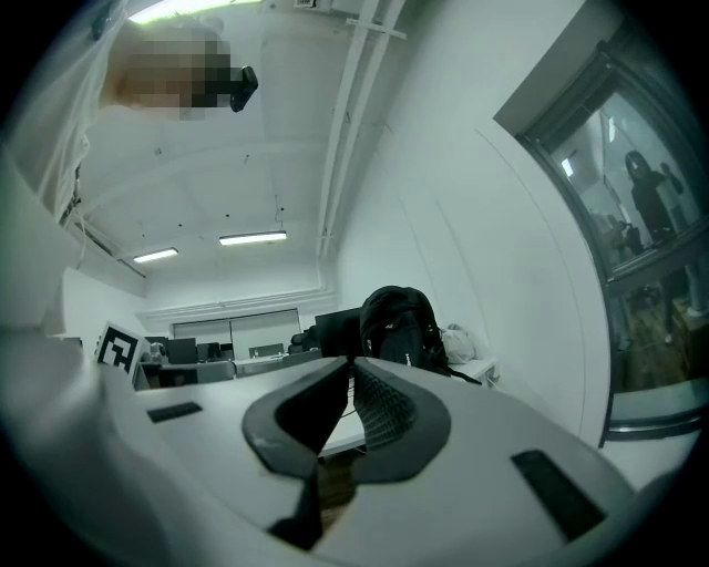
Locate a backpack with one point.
(406, 327)
